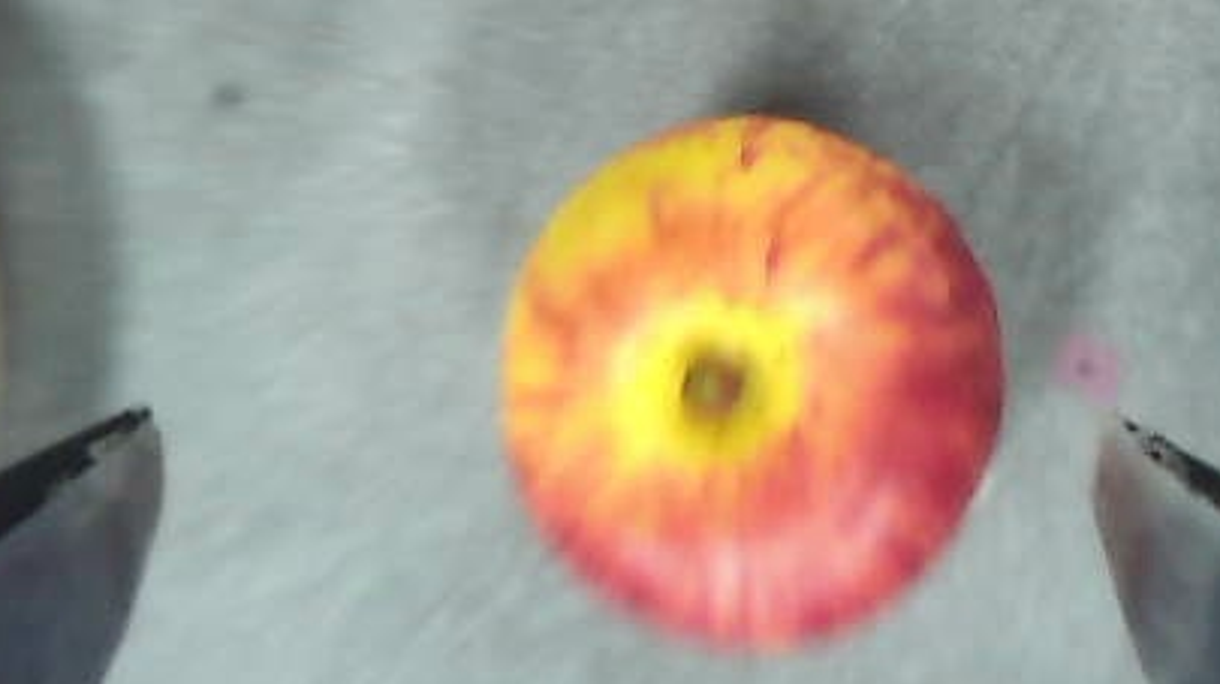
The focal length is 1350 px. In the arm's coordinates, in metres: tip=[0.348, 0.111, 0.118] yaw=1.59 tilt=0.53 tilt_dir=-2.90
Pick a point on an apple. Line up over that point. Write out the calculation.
Apple: pixel (751, 354)
Spot straight below the gripper: (697, 434)
Gap right in the picture ≈ 0.007 m
Gap up in the picture ≈ 0.010 m
Picture right, in the arm's axes = (cos(yaw), sin(yaw)) = (cos(1.59), sin(1.59)) = (-0.019, 1.000)
Picture up, in the arm's axes = (-sin(yaw), cos(yaw)) = (-1.000, -0.019)
Move = gap right · picture right + gap up · picture up = 0.007 · (-0.019, 1.000) + 0.010 · (-1.000, -0.019) = (-0.010, 0.007) m
Target = tip + move = (0.348, 0.111) + (-0.010, 0.007) = (0.338, 0.118) m
Distance to move = √((-0.010)² + 0.007²) = 0.012 m
Lined up before moving (within 0.02 m)? 0.012 < 0.02, so yes
